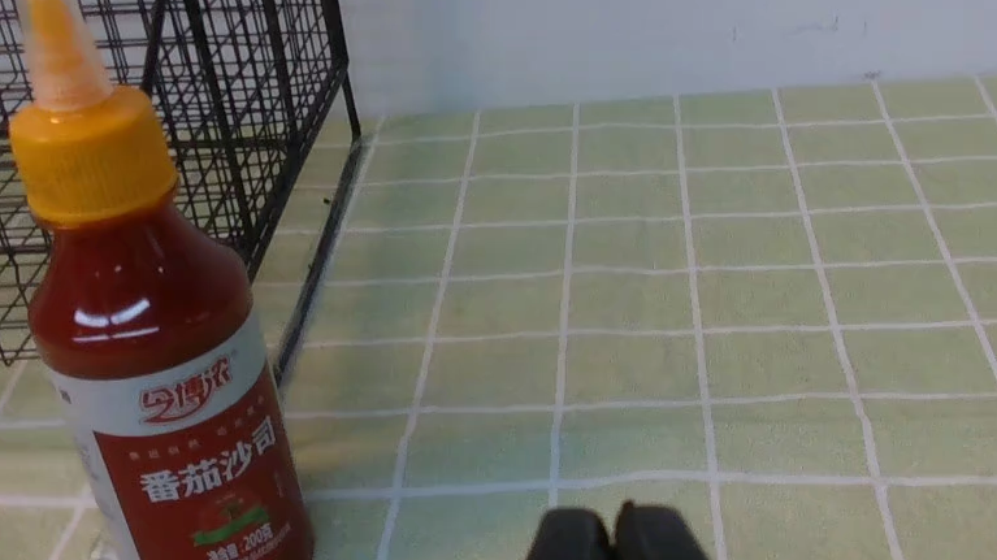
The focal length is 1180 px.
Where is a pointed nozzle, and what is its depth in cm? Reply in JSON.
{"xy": [65, 47], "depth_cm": 25.2}
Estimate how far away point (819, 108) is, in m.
0.559
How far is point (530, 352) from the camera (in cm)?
41.1
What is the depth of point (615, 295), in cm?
43.8
